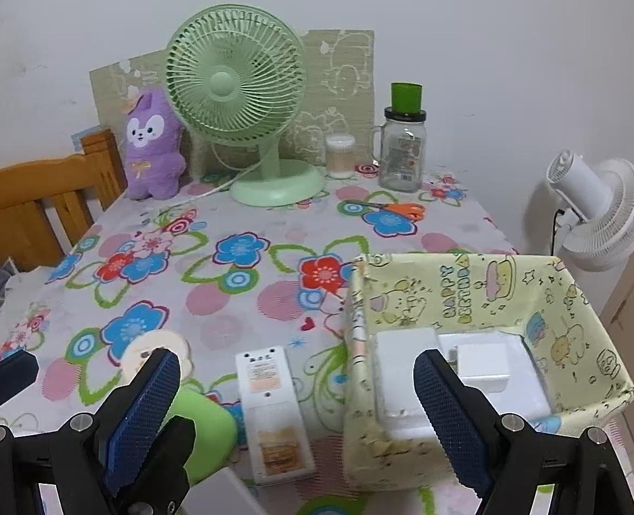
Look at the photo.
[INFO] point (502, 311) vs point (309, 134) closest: point (502, 311)
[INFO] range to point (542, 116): 61 cm
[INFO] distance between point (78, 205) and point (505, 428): 88 cm
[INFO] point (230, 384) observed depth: 27 cm
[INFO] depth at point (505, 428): 7 cm
